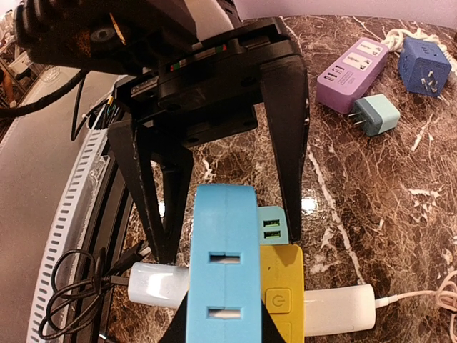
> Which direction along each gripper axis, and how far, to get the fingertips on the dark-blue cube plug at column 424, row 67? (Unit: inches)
Move the gripper 10.4 inches to the right, 4.5 inches up and 7.8 inches forward.
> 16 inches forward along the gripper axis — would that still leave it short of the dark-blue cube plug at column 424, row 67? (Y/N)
N
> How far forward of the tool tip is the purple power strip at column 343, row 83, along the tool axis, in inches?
Something like 8.2 inches.
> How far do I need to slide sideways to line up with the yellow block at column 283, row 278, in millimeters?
Around 28 millimeters to the right.
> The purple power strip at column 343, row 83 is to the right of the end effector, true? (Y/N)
Y
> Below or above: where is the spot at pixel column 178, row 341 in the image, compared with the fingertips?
In the image, the spot at pixel column 178, row 341 is below the fingertips.
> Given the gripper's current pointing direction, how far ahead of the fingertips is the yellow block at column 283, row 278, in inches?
Roughly 0.5 inches.
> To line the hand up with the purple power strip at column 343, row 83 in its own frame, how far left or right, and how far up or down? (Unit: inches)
The in-plane displacement from the gripper axis to the purple power strip at column 343, row 83 amounts to 5.6 inches to the right and 2.9 inches up.
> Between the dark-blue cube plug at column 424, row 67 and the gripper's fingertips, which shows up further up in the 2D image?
In the 2D image, the dark-blue cube plug at column 424, row 67 appears further up.
